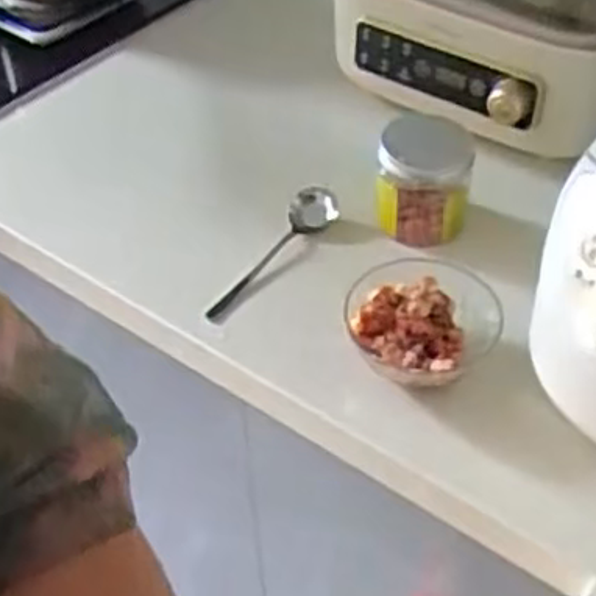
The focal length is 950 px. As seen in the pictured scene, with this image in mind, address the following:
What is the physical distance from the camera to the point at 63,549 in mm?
323

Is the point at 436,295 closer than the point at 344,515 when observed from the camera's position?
Yes

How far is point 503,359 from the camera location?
0.779 meters

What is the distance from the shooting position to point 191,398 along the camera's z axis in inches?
53.24

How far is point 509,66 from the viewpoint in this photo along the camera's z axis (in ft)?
2.820

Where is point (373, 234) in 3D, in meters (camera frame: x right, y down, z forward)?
(0.071, -0.057, 0.873)

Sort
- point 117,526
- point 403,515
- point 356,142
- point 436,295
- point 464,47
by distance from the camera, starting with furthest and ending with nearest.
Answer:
point 403,515
point 356,142
point 464,47
point 436,295
point 117,526

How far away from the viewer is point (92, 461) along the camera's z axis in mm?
334

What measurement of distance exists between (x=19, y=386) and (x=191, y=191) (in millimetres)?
727

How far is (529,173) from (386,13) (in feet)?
0.668

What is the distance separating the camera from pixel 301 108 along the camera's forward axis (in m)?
1.017

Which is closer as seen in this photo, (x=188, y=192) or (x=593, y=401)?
(x=593, y=401)

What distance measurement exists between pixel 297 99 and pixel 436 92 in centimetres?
16.7

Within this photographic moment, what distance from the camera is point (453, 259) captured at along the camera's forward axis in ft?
2.750

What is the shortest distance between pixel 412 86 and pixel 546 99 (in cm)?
13.4

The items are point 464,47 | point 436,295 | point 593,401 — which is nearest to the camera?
point 593,401

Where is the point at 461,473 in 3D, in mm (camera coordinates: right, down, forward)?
(120, 129, 685)

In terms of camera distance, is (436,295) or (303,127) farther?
(303,127)

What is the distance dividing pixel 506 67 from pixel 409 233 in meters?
0.175

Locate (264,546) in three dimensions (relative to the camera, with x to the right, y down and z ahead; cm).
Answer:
(-4.8, 37.6, 143.5)

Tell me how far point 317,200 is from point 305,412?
8.51 inches

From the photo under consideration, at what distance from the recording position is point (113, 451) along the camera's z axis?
1.121 feet

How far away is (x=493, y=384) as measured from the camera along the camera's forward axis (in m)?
0.775
